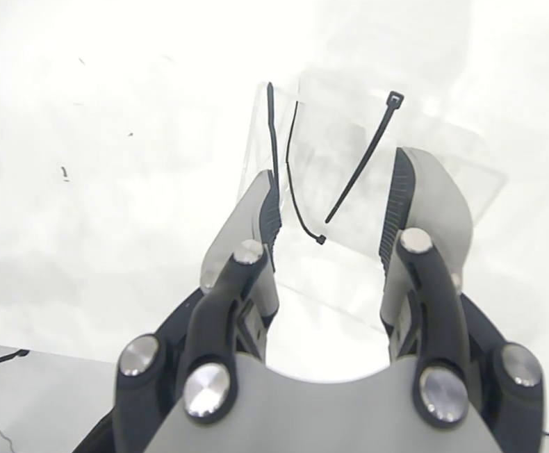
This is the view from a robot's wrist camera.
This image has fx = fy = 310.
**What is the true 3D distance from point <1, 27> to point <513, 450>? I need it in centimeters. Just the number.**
29.5

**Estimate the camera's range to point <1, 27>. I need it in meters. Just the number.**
0.197

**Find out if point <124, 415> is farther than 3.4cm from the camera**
yes

